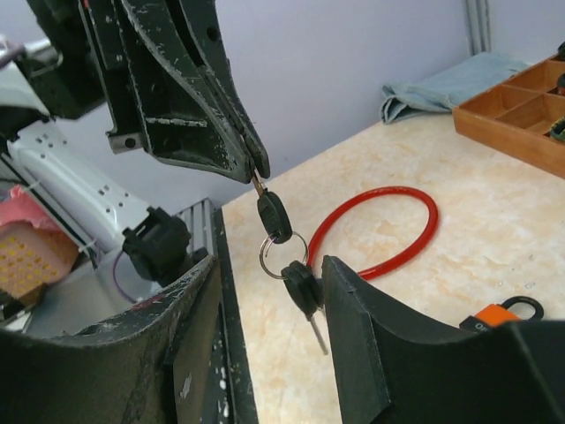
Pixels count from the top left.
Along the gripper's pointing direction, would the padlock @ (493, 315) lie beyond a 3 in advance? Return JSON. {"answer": false}
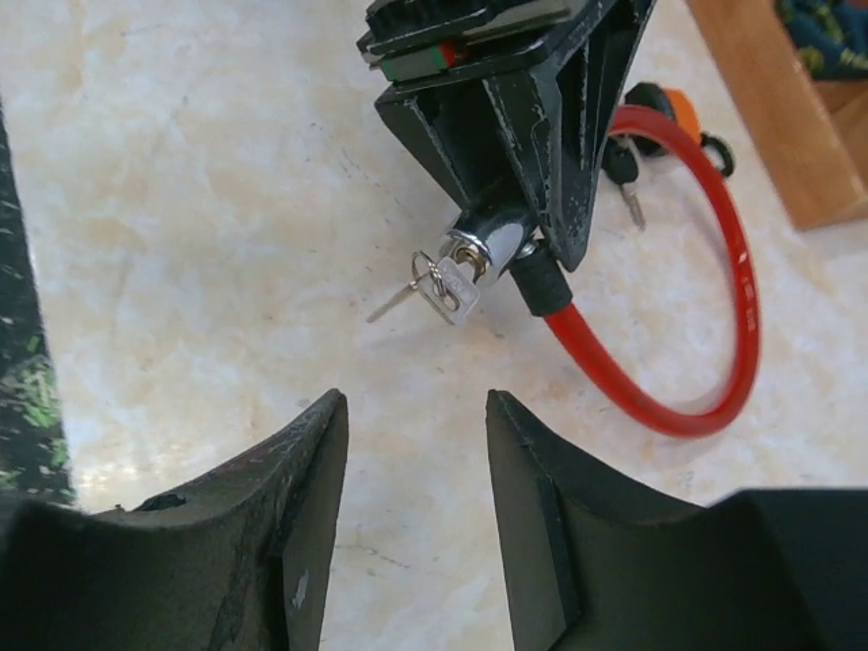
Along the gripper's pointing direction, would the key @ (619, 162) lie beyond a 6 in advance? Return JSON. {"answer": true}
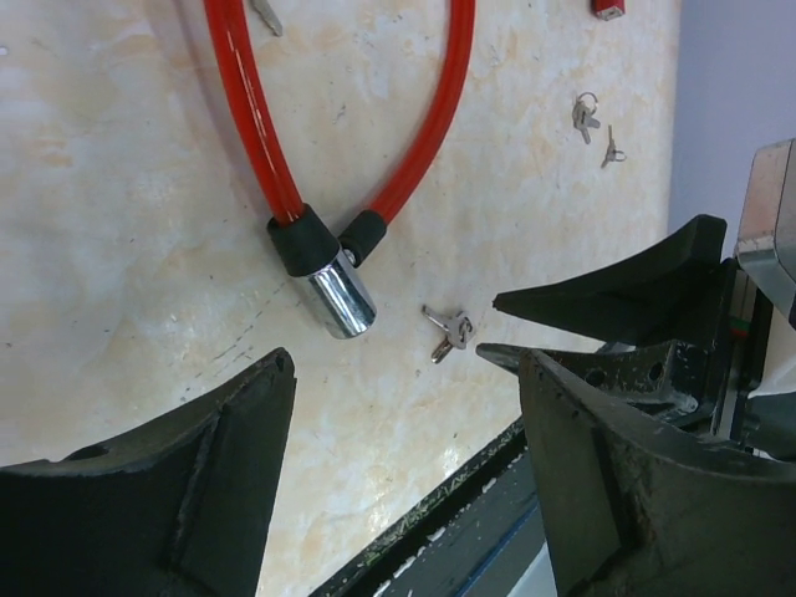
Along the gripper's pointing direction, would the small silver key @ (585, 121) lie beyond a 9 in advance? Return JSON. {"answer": true}
